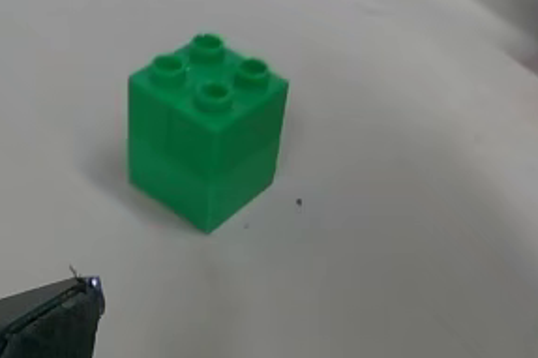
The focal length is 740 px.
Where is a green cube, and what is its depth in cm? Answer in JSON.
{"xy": [205, 107], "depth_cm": 18.6}
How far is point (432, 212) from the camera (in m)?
0.24
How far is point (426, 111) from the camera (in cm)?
27.3
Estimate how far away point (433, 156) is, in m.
0.26
